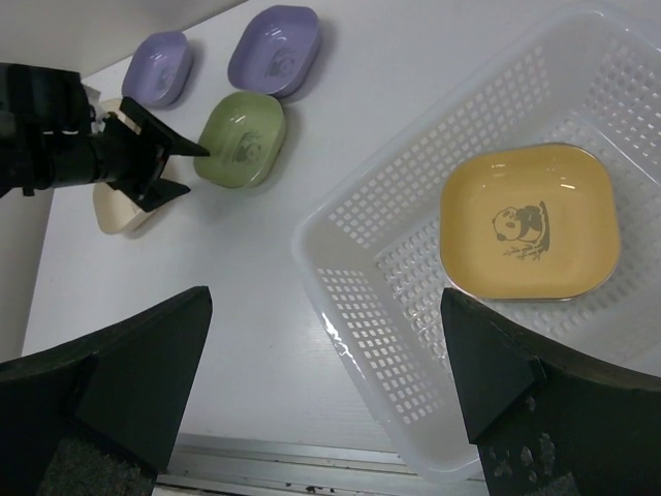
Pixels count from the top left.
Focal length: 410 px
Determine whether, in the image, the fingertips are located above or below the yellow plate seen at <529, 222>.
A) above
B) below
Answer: B
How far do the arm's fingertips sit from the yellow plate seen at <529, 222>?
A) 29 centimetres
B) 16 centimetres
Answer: A
